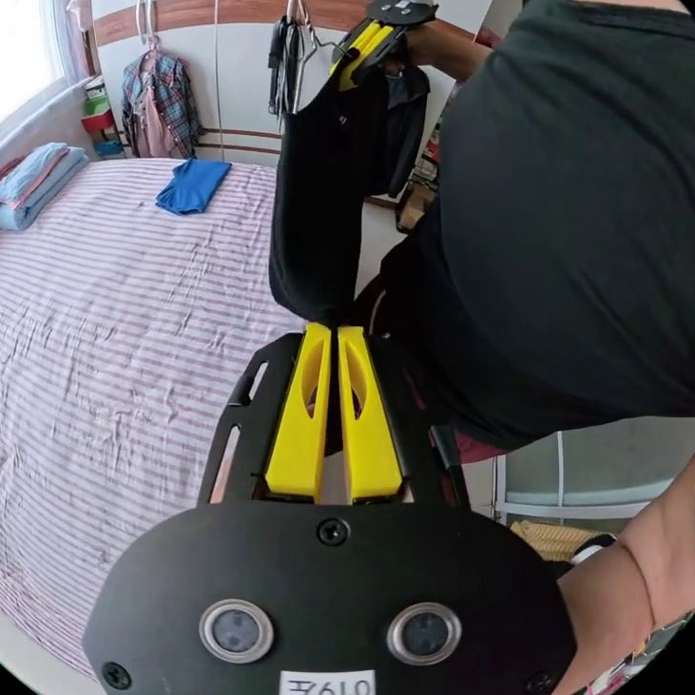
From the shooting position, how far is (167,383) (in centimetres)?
81.8

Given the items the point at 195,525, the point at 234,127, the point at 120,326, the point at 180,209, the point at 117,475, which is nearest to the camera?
the point at 195,525

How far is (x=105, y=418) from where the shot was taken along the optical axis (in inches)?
27.98

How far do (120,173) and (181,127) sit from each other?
72.5 cm

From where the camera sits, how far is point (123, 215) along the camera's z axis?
986 millimetres

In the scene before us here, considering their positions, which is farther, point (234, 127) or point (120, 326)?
point (234, 127)

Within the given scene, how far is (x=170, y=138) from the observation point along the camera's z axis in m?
1.413

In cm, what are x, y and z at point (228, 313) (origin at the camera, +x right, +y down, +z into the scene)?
(-45.5, -12.8, 96.0)

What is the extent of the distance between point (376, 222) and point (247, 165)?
1306mm

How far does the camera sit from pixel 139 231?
0.983 metres

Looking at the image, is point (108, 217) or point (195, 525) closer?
point (195, 525)

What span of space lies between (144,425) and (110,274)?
71.1 cm

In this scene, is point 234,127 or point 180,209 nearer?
point 180,209

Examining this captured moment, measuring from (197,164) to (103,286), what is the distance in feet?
2.869

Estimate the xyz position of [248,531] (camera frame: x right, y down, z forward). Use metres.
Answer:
(-0.020, 0.040, 0.048)

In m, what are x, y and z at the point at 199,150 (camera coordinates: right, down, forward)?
(-1.320, -1.772, 1.779)

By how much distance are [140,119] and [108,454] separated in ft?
7.730

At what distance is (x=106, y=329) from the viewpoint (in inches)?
31.71

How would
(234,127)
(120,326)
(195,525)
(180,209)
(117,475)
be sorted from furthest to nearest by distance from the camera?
(234,127) > (180,209) > (120,326) > (117,475) > (195,525)

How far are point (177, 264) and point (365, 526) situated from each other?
1.243m

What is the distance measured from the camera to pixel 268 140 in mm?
1767

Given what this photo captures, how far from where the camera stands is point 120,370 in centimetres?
78.1

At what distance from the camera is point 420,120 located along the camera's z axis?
4.778ft
